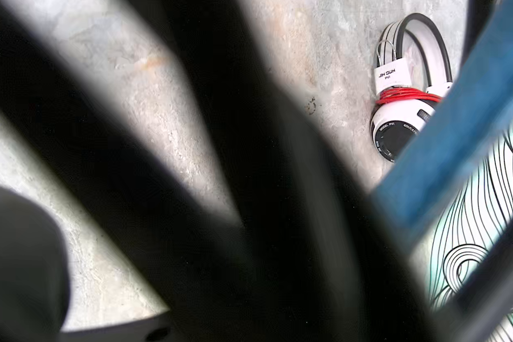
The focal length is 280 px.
Measuring the gap starting at the white headphones at (401, 117) and ending at the gripper, which direction would the ruler point, from the camera's view, right or left? left
Right or left: which direction should I push the white headphones at (401, 117) to close its gap with the photo's centre line? left
